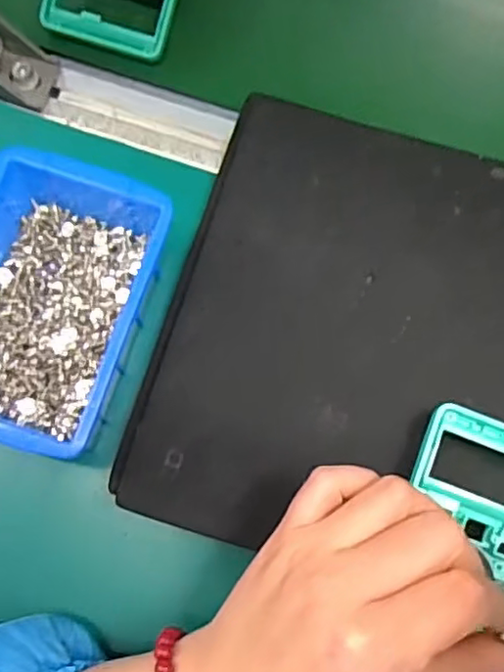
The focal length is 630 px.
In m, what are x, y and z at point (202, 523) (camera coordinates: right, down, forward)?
(-0.025, 0.094, 0.306)

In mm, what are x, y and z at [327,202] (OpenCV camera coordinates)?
(42, -73, 364)

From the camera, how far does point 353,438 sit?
32.8 cm

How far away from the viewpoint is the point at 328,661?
0.203 metres

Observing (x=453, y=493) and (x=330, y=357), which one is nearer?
(x=453, y=493)

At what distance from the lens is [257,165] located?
366 millimetres

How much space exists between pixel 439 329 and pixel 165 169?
19.1 cm

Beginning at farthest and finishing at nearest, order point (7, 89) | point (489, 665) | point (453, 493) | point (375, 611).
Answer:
point (7, 89) → point (453, 493) → point (489, 665) → point (375, 611)

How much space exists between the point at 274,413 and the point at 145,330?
9.6 cm

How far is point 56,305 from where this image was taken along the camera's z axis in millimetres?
360

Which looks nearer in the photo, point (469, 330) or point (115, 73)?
point (469, 330)

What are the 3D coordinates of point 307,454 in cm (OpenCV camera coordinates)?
(2.9, 6.2, 32.3)

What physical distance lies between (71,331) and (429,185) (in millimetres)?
218

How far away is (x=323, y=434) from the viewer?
0.328 m

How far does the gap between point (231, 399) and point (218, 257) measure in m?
0.079

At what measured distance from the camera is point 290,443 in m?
0.324

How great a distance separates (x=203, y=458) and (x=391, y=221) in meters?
0.169

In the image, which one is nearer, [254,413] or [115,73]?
[254,413]

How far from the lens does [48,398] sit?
336 mm

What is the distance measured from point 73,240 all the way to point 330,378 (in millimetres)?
167

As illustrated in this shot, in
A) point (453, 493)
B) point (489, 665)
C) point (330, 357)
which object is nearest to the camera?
point (489, 665)

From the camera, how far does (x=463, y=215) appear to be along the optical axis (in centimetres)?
36.6

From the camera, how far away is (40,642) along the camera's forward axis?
0.275 meters
